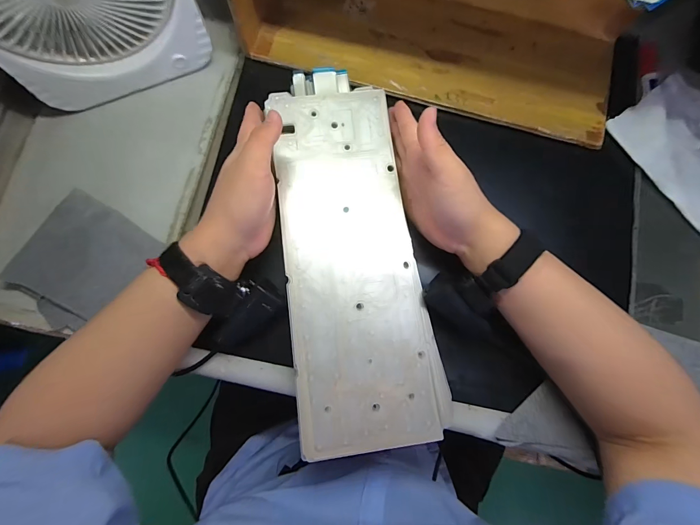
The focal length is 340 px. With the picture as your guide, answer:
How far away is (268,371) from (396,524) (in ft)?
0.69

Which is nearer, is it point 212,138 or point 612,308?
point 612,308

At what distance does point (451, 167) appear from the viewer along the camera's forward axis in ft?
0.93

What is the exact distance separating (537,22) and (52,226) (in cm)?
61.0

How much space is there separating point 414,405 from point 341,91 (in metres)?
0.33

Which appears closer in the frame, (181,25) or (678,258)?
(181,25)

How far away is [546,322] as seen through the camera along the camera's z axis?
293mm

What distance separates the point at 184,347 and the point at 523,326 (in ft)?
1.03

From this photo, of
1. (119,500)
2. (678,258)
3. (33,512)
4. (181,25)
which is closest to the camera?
(33,512)

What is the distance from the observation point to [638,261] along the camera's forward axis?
392 millimetres

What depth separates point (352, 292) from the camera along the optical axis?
32.8 cm

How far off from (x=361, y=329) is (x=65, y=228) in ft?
1.08

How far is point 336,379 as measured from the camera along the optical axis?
0.31 metres

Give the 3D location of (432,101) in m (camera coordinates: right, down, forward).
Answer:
(0.097, -0.188, 0.397)

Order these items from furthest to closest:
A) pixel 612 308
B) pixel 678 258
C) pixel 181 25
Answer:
pixel 678 258, pixel 181 25, pixel 612 308

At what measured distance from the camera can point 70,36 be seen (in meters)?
0.34

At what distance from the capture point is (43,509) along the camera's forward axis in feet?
0.70

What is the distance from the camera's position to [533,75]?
1.360ft

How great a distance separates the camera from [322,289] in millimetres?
326

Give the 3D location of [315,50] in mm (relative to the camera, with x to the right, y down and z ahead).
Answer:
(-41, -256, 411)

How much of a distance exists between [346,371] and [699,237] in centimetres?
44.3

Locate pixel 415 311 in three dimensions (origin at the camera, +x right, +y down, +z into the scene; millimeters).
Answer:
(64, 48, 331)

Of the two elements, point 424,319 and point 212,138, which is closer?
point 424,319
